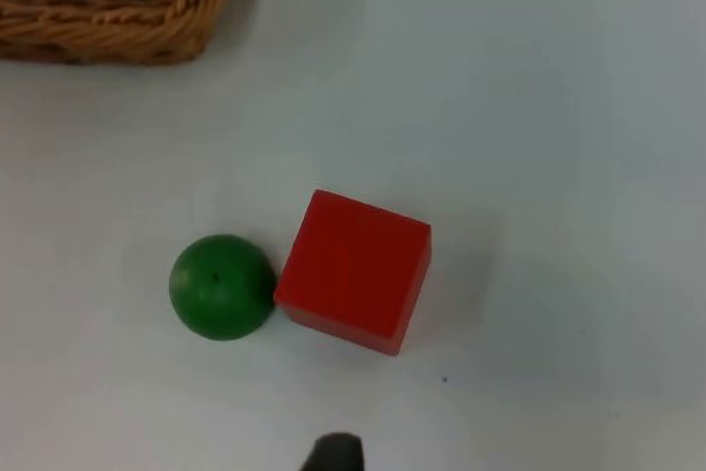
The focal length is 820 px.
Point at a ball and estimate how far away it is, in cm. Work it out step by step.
Position in the image: (223, 287)
Opposite edges: (222, 234), (222, 341)
Size in pixels = 341 − 234 = 107 px
Physical size ≈ 4.4 cm
Depth = focal length × physical size / size in pixels = 820 × 4.4 / 107 = 33.7 cm
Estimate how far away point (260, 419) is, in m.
0.352
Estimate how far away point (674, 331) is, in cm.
35.9
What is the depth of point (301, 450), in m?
0.348
